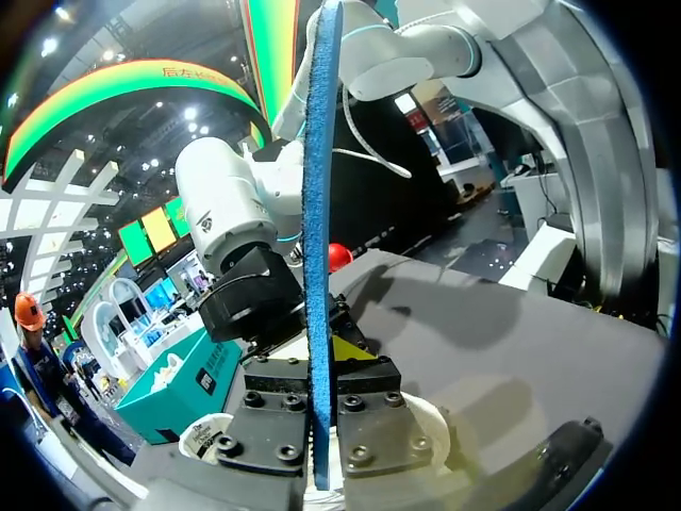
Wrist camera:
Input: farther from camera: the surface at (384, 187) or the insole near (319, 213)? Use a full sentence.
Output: Between the surface at (384, 187) and the insole near (319, 213), the one lying at greater depth is the surface at (384, 187).
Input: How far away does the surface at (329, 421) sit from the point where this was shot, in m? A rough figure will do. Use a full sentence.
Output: The surface at (329, 421) is at a depth of 0.07 m.
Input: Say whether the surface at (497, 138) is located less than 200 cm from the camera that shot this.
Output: Yes.
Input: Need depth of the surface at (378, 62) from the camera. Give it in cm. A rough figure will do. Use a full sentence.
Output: From the viewpoint of this photo, the surface at (378, 62) is 21 cm away.
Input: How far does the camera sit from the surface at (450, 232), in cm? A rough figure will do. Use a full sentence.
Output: The camera sees the surface at (450, 232) at a depth of 253 cm.
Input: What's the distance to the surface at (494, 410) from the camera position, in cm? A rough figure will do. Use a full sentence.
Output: Along the camera's viewing axis, the surface at (494, 410) is 14 cm out.
